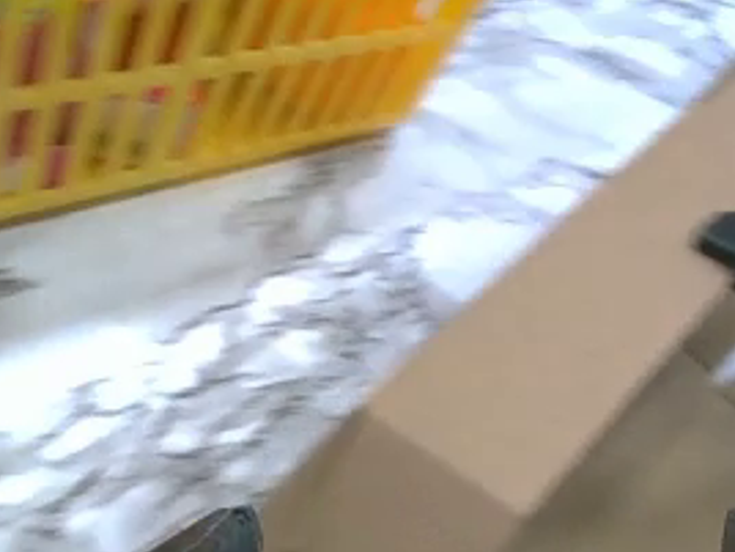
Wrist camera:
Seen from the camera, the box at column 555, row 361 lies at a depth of 10.8 inches.
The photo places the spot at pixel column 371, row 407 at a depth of 10.1 inches.
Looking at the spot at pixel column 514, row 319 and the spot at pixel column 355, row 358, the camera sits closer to the spot at pixel column 514, row 319.
